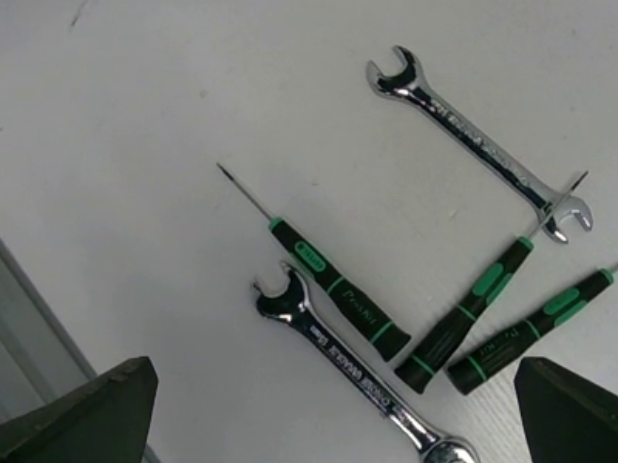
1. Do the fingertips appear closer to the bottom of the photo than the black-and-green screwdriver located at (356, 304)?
Yes.
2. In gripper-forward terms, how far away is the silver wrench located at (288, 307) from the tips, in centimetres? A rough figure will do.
About 13 cm.
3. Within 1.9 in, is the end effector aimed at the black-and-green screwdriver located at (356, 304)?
No.
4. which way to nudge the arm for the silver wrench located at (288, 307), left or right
My answer: left.
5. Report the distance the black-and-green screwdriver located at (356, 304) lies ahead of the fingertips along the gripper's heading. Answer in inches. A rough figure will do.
Close to 5 in.
